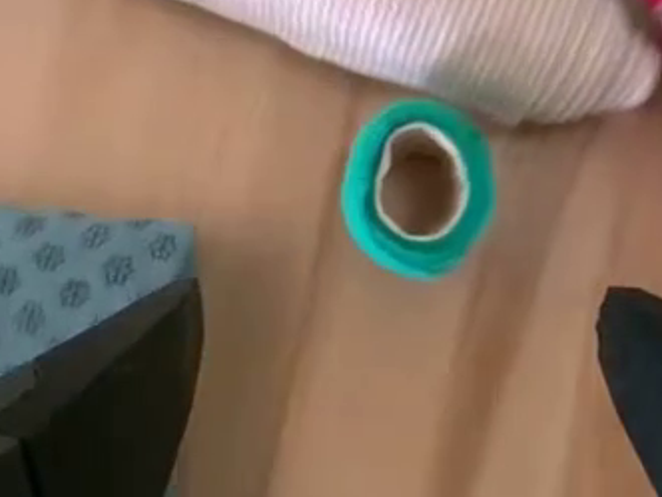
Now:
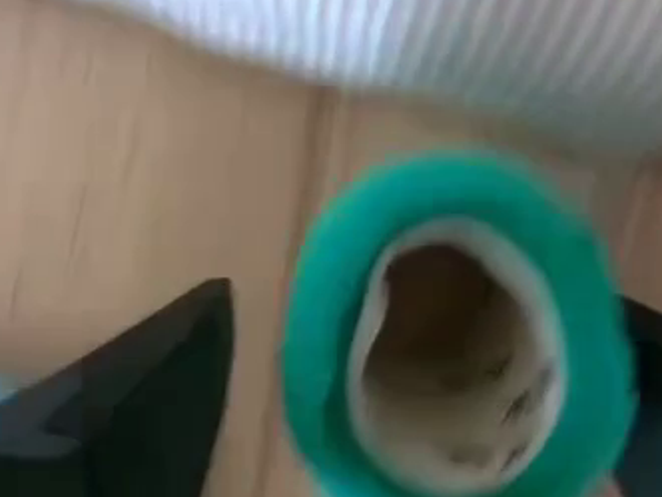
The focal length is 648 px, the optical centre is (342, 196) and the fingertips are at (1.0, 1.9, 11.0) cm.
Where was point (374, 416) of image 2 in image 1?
[385, 207]
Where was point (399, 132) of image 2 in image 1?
[399, 97]
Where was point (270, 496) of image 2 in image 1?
[320, 278]
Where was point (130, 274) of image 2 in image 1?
[244, 180]
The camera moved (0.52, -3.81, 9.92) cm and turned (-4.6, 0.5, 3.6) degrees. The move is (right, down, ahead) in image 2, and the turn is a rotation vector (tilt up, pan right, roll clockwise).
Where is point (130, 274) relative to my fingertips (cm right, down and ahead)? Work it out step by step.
Same point in image 1: (244, 180)
Lens distortion: small
With the camera's turn undone = (244, 180) rotated by (4.6, -0.5, -3.6) degrees = (235, 134)
Shift in y = 134 - 274 = -140 px
Pixels from centre = 134 - 196 = -62 px
Depth = (focal length * move down - pixels from centre * move ahead) / shift = (648 * (-3.81) - (-62) * 9.92) / (-140) = (-2468.88 - (-615.04)) / (-140) = -1853.84 / (-140) = 13.2 cm
Right of the camera = (x - centre x) * depth / focal length = (130 - 342) * 13.2 / 648 = -4.3 cm
Down from the camera = (y - centre y) * depth / focal length = (274 - 196) * 13.2 / 648 = 1.6 cm
Offset = (right, down, depth) - fingertips = (-4.3, 1.6, 13.2) - (1.0, 1.9, 11.0) = (-5.3, -0.3, 2.2) cm
If I closed now, would that point be between the fingertips? no
